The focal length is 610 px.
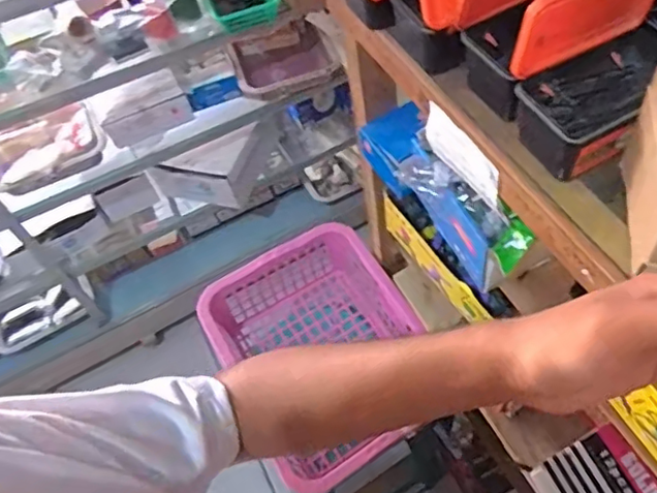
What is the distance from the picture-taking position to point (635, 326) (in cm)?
25.5

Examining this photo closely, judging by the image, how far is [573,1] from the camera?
1.349 ft

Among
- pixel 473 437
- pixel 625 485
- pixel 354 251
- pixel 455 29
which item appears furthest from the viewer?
pixel 473 437

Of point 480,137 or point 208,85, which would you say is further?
point 208,85

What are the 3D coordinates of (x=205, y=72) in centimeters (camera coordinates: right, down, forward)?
(-27.7, -40.2, 142.2)

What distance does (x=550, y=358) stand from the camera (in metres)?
0.283

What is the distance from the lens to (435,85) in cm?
58.6

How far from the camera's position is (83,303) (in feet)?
5.542

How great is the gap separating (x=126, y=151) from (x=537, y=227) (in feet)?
3.551

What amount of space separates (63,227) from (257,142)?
1.535 feet

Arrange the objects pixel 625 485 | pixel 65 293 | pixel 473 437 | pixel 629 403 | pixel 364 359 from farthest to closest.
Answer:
pixel 65 293 > pixel 473 437 > pixel 625 485 > pixel 629 403 > pixel 364 359

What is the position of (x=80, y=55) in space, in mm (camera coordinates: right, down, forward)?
(-453, -359, 1181)

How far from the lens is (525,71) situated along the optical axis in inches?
18.02

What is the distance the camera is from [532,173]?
0.511 m

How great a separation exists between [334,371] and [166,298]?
139.4 cm

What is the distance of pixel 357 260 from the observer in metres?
1.277

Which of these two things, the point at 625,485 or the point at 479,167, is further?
the point at 625,485

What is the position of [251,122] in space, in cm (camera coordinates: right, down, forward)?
(-17.5, -29.5, 145.6)

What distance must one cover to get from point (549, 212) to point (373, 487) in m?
1.126

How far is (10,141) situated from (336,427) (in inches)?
46.97

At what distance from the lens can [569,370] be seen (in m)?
0.284

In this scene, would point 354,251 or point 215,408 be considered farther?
point 354,251

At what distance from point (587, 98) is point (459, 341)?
26.3cm
